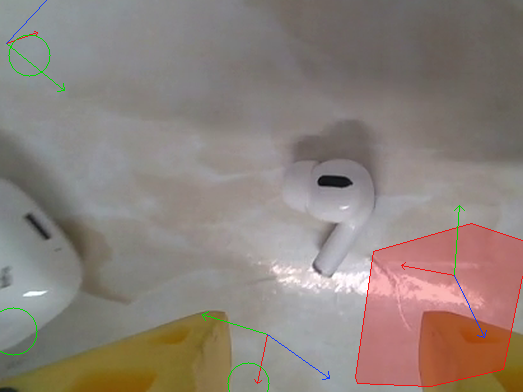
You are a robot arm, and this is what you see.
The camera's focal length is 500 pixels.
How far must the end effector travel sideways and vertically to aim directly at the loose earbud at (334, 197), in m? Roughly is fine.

0.00 m to the right; 0.01 m up.

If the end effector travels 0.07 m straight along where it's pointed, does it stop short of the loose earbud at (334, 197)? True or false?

False.

